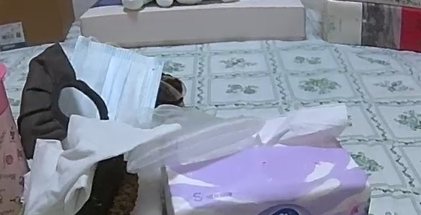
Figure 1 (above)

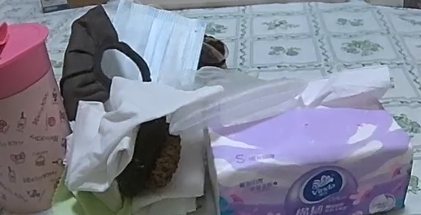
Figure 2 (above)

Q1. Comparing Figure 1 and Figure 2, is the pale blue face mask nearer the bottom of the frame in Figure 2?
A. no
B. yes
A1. A.

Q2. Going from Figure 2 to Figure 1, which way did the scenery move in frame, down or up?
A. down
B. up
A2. A.

